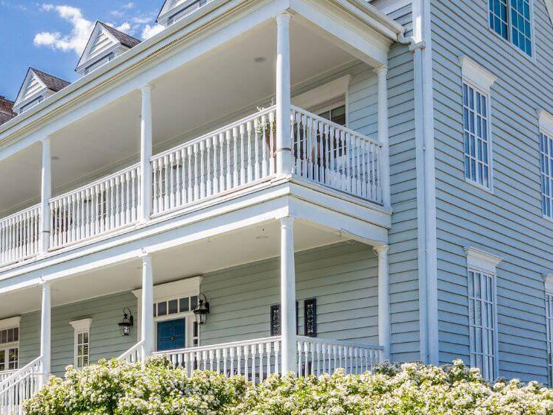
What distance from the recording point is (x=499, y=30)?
1595 cm

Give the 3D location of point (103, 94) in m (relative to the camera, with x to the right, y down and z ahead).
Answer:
(-2.90, -1.91, 13.89)

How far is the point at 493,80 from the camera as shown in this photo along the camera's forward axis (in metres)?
15.2

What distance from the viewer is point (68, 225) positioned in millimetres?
15465

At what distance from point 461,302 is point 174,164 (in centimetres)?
472

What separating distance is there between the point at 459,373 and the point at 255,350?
2.68 m

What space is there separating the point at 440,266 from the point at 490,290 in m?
1.86

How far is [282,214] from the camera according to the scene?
10.9 meters

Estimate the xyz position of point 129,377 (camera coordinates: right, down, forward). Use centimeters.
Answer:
(-175, 203, 981)

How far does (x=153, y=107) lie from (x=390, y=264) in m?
5.05

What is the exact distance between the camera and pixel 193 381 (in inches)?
380

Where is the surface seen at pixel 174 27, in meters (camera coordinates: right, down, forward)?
(-1.49, -2.62, 12.23)

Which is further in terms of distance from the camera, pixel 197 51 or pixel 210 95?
pixel 210 95

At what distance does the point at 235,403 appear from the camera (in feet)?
32.1

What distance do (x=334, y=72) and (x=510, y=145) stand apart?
3.72 meters

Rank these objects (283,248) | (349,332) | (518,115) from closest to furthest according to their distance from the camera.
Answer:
1. (283,248)
2. (349,332)
3. (518,115)

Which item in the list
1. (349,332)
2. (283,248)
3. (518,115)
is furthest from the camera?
(518,115)

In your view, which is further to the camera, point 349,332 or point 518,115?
point 518,115

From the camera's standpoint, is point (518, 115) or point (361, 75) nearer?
point (361, 75)

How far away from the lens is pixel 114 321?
17.5m

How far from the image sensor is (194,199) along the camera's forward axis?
12356 millimetres

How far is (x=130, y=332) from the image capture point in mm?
17093

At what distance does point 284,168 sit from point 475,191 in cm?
423
